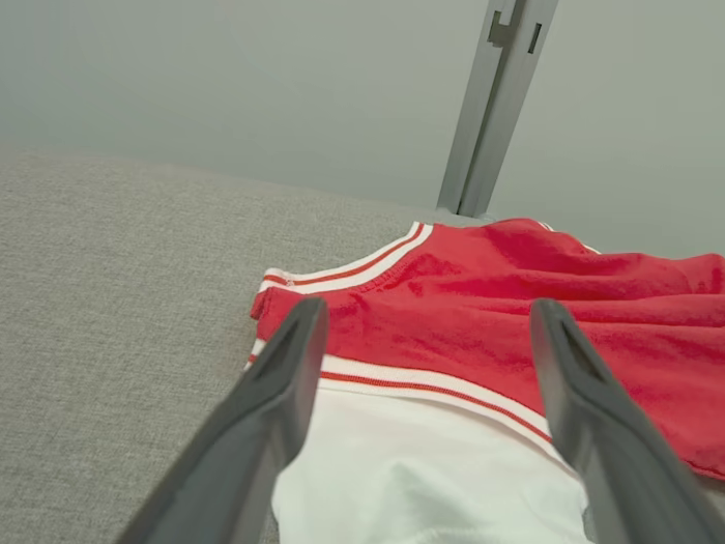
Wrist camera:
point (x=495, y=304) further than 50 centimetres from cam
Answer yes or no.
no
